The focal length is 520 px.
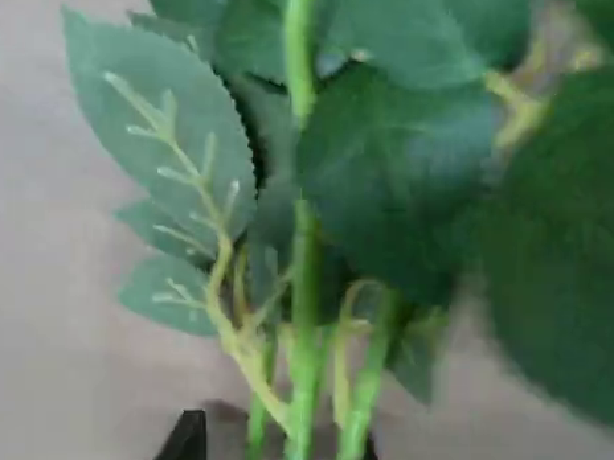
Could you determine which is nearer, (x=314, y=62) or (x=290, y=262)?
(x=314, y=62)

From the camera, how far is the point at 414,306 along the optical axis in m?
0.125

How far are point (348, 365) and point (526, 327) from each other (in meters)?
0.063

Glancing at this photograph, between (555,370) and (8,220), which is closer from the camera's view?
(555,370)

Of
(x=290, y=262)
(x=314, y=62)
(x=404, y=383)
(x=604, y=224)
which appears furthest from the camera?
(x=404, y=383)

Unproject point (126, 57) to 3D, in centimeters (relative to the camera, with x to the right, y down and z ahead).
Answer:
(-4.2, -4.0, 12.2)

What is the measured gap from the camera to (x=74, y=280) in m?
0.159

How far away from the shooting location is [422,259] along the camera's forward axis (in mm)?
107

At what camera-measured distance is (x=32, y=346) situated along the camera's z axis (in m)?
0.162

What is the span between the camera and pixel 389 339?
0.132 metres

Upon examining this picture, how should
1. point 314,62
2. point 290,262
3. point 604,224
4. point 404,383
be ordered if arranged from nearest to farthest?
point 604,224 → point 314,62 → point 290,262 → point 404,383

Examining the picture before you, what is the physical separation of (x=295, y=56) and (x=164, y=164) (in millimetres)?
44

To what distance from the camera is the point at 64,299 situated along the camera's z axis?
160mm

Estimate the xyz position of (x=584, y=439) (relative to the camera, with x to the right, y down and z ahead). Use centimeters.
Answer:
(8.4, 6.4, 15.1)

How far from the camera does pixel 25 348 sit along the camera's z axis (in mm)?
163

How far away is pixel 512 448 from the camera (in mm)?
153

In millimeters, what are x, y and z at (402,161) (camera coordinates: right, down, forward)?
(18, -13, 100)

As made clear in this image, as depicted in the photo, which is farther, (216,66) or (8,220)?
(8,220)

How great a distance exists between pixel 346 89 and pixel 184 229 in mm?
61

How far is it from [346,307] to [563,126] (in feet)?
0.213

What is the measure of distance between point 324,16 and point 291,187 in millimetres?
39

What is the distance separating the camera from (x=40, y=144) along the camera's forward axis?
0.512 feet

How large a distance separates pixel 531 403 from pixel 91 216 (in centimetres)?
14.5
